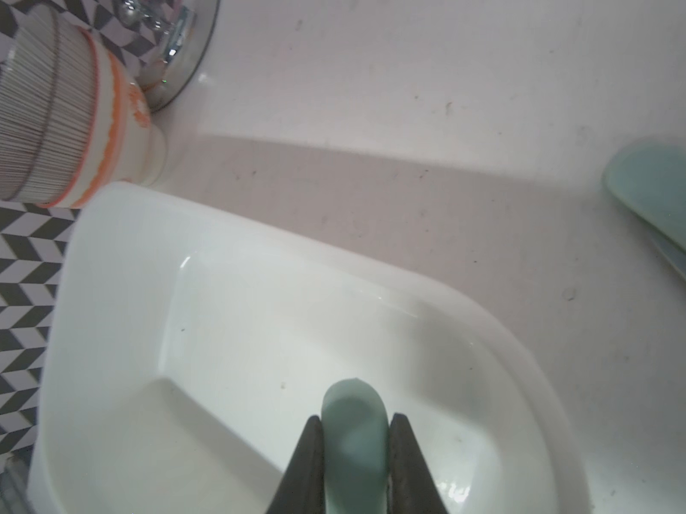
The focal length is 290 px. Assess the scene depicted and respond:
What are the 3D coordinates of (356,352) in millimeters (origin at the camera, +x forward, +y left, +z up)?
(145, -6, -45)

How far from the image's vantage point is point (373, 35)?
0.524 ft

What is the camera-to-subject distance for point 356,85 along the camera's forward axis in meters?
0.161

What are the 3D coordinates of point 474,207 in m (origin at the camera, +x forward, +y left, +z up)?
(0.131, -0.058, 0.020)

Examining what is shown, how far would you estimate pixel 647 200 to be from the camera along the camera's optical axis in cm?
10.5

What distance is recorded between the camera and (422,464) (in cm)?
6.9

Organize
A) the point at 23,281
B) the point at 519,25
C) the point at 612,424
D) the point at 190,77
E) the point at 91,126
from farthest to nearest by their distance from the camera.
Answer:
the point at 23,281 → the point at 190,77 → the point at 91,126 → the point at 519,25 → the point at 612,424

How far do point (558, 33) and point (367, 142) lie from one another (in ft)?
0.284

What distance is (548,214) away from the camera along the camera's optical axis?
0.392ft

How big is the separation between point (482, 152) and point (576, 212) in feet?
0.139

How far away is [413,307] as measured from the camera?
137 mm

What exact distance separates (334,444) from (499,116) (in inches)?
5.41

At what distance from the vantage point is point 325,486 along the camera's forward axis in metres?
0.078

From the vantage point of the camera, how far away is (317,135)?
0.552 ft

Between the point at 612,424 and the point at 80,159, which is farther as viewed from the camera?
the point at 80,159

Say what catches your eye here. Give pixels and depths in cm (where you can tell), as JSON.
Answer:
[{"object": "white storage box", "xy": [266, 231]}, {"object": "pale mint fruit knife", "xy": [354, 400]}, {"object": "striped cup", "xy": [56, 129], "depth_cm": 17.2}]

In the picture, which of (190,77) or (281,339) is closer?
(281,339)

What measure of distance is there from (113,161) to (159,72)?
3.35 inches
